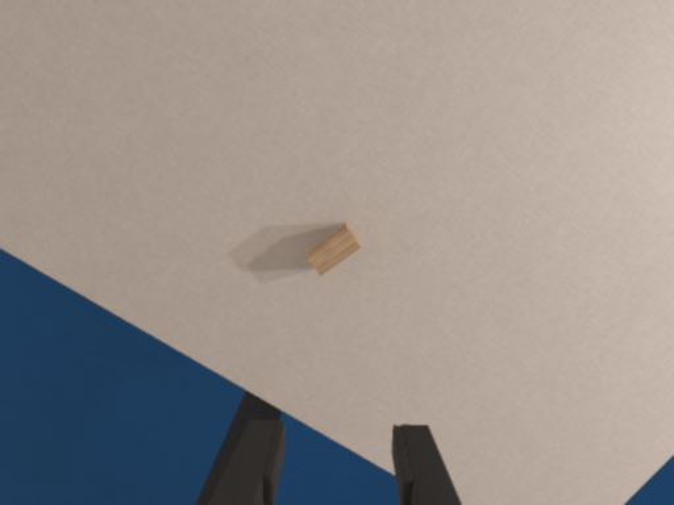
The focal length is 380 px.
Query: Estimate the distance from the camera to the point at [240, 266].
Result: Approximately 43.3 cm.
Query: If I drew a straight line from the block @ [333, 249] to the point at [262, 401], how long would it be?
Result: Approximately 49.6 cm.
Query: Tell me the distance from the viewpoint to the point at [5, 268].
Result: Approximately 122.3 cm.
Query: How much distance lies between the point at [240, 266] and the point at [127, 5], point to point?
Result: Approximately 28.5 cm.
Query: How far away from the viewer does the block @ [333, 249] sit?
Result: Approximately 38.9 cm.
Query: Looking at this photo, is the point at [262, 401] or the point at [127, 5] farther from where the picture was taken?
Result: The point at [262, 401].
